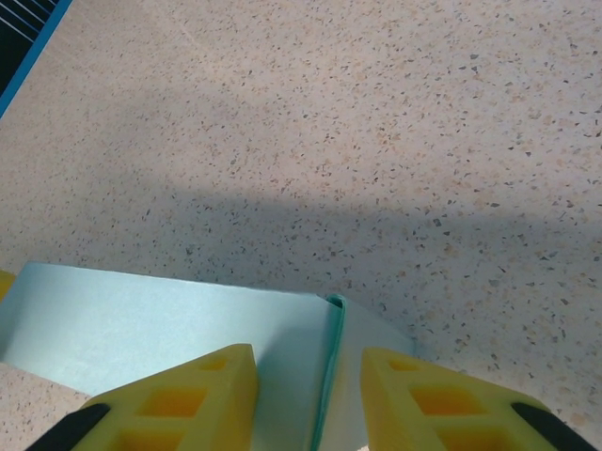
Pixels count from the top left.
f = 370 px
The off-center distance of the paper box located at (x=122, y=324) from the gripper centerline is 61 millimetres to the left.
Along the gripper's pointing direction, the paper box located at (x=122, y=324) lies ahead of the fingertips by 26 millimetres.
